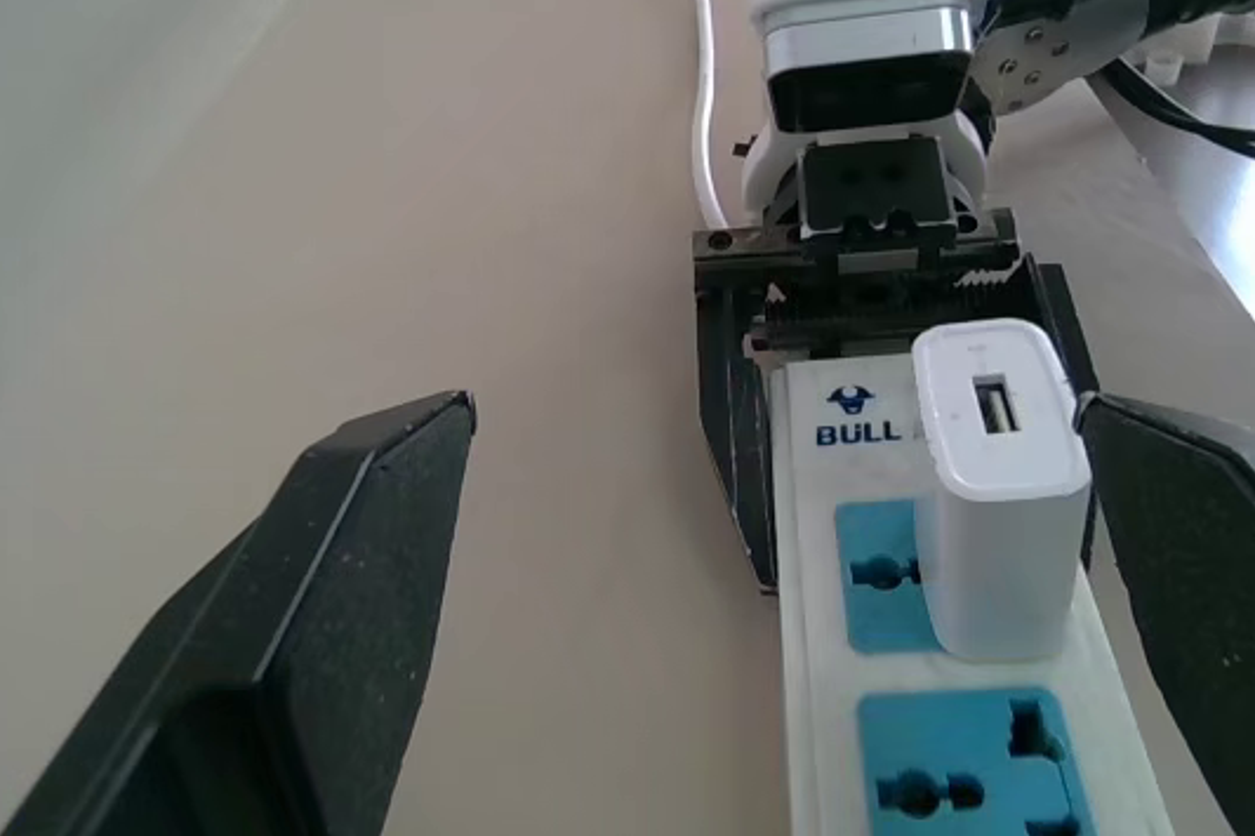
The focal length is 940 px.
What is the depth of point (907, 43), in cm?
18.9
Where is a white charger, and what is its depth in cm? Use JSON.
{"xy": [999, 481], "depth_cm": 14.5}
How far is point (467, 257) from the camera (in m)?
0.344
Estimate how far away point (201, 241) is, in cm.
37.8
